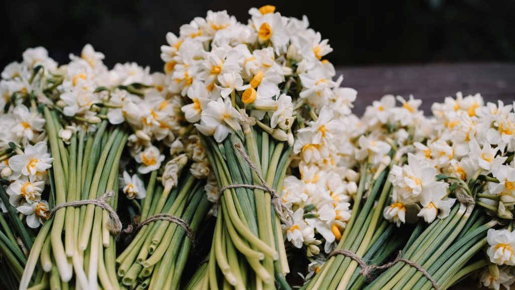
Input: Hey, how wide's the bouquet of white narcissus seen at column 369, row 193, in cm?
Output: 15.7 centimeters.
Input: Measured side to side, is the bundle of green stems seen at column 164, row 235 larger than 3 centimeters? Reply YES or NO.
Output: YES.
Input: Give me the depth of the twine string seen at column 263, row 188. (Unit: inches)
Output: 29.6 inches.
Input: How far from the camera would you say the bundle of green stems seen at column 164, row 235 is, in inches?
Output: 30.2 inches.
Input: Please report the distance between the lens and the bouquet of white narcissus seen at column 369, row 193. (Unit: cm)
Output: 84.8 centimeters.
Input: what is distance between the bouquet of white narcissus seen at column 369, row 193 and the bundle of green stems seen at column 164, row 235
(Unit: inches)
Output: 10.6 inches.
